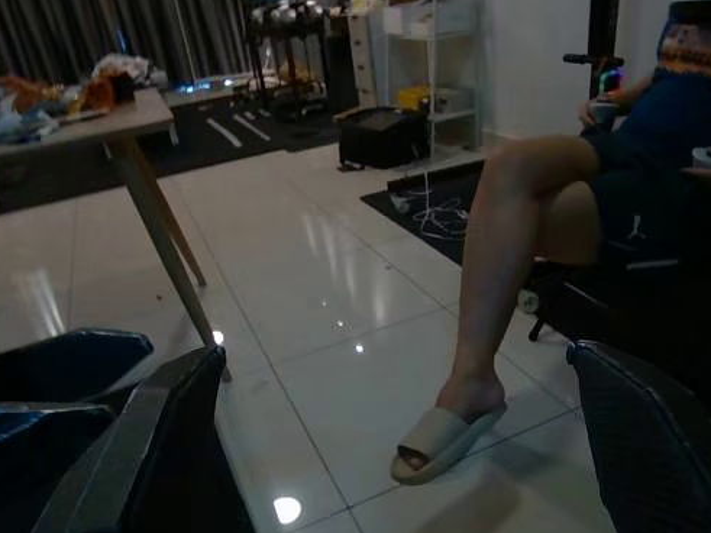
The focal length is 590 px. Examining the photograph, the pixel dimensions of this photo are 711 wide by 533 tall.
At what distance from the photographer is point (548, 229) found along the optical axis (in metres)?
1.055

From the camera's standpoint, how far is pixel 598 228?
102.0 centimetres

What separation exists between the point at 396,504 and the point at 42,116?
1.264 meters

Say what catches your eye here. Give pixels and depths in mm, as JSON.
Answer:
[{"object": "table", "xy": [64, 135], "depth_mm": 1303}]

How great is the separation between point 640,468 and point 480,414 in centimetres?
112.5

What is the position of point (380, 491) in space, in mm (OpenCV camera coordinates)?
(48, 443, 1143)

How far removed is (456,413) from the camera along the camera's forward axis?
1.168 m

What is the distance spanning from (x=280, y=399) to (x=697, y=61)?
1.131m

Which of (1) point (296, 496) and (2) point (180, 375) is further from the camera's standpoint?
(1) point (296, 496)

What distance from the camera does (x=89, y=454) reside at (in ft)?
0.255

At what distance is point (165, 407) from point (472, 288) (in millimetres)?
1023

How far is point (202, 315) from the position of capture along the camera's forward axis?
1.611 m

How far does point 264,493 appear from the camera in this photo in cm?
118.4

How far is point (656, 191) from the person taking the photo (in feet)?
3.234

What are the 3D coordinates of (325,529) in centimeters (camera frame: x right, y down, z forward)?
(-5.7, 48.9, 107.9)

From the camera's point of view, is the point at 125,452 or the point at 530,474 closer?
the point at 125,452

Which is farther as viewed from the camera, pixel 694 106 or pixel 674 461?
pixel 694 106

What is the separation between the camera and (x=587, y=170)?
102.4 cm
